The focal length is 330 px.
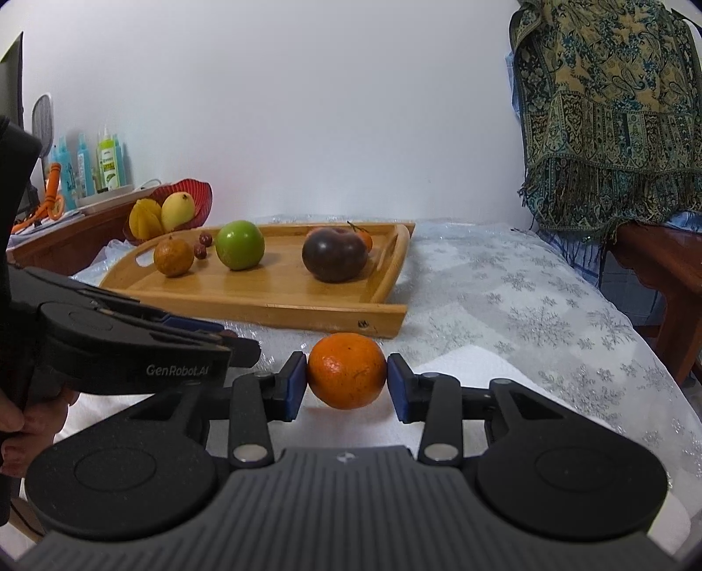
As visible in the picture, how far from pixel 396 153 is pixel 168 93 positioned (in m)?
0.68

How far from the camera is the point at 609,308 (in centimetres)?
26.7

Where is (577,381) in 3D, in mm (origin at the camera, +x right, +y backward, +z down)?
(161, -181, 71)

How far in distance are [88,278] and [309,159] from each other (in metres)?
0.55

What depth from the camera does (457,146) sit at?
656 millimetres

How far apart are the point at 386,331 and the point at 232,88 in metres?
0.77

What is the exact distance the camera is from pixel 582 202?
0.50m

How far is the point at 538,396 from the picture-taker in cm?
7.7

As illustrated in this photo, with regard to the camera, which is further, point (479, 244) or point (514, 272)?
point (479, 244)

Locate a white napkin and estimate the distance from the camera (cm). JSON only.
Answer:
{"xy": [461, 365], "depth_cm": 20.1}

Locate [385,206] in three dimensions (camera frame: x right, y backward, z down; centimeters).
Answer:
(8.6, -74.6, -17.3)

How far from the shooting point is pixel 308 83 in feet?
2.17

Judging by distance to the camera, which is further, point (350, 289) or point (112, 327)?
point (350, 289)

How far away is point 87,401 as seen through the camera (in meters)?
0.17

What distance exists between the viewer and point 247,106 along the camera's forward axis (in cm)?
70.8

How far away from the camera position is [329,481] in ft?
0.16

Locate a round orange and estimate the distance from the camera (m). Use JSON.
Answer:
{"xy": [347, 370], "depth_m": 0.133}

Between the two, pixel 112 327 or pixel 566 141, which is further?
pixel 566 141

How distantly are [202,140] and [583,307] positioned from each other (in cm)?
89.8
